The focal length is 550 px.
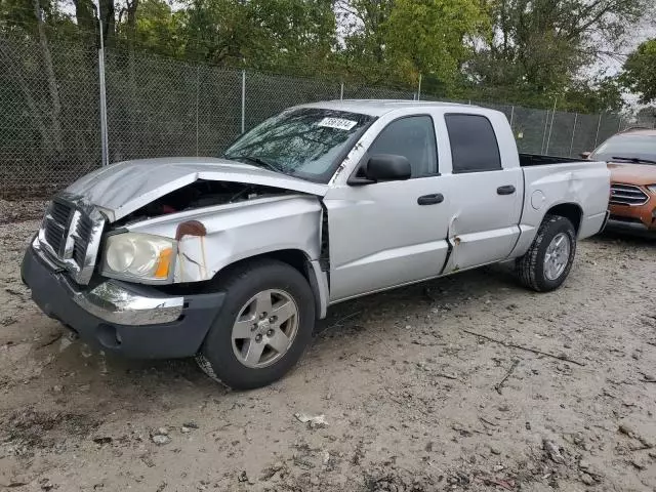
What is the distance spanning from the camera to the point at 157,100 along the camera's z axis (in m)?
9.09

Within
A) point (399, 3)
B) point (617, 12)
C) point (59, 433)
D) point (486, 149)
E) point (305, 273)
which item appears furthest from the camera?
point (617, 12)

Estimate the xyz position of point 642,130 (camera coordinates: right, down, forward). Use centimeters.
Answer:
(556, -204, 969)

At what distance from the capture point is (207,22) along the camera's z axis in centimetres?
1213

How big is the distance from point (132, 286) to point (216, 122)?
730 centimetres

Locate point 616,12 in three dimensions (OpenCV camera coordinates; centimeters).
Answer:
(1406, -1137, 2670)

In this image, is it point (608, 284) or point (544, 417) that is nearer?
point (544, 417)

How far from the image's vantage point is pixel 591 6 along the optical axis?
26.4 m

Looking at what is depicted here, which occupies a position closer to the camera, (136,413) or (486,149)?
(136,413)

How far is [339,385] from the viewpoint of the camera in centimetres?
353

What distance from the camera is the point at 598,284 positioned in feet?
20.1

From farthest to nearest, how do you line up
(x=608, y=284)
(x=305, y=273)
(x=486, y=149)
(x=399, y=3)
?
(x=399, y=3)
(x=608, y=284)
(x=486, y=149)
(x=305, y=273)

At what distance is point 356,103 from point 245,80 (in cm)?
590

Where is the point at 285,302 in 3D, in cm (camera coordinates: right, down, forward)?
(-26, 35, 337)

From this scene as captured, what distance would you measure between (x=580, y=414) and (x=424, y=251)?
1.52 meters

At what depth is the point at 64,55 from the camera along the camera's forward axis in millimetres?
8180

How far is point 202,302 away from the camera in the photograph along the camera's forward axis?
2.95 metres

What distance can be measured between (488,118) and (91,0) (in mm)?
8955

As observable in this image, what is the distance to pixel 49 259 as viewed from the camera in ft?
10.9

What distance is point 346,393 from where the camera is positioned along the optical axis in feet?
11.3

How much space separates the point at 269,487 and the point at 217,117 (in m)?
8.09

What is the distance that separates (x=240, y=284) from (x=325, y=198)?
83 cm
